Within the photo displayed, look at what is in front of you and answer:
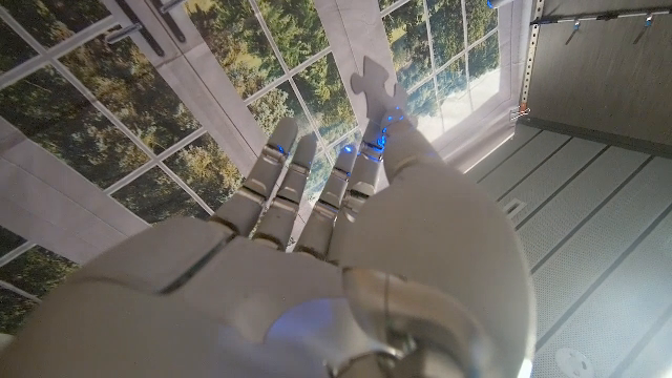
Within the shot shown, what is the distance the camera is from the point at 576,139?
1.618m

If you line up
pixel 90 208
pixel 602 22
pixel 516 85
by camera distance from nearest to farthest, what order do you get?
pixel 90 208 < pixel 516 85 < pixel 602 22

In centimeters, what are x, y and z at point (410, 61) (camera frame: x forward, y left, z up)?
(64.6, -19.2, 34.6)

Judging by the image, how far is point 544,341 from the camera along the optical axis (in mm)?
1024

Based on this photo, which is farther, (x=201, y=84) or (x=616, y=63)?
(x=616, y=63)

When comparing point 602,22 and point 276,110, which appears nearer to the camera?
point 276,110

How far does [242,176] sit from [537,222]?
1.587 metres

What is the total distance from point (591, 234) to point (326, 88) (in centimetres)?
154.5

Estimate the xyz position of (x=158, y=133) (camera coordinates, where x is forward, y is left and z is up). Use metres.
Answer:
(0.477, 0.370, 0.119)

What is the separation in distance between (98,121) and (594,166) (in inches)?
88.94

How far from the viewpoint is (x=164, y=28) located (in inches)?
16.31

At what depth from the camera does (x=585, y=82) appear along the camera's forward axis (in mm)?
1490

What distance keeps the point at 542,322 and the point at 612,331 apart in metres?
0.227

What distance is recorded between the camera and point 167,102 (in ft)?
1.514

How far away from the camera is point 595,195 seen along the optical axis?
4.389 feet

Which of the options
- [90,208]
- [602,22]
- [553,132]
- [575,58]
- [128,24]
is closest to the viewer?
[128,24]

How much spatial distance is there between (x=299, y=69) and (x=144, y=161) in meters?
0.376

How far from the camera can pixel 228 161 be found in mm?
560

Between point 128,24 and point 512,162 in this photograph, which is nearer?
point 128,24

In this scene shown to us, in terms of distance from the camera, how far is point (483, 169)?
1.717 m

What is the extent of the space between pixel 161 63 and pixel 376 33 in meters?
0.466

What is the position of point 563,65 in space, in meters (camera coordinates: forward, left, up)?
(1.539, -1.461, 0.798)

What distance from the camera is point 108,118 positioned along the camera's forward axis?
1.422ft
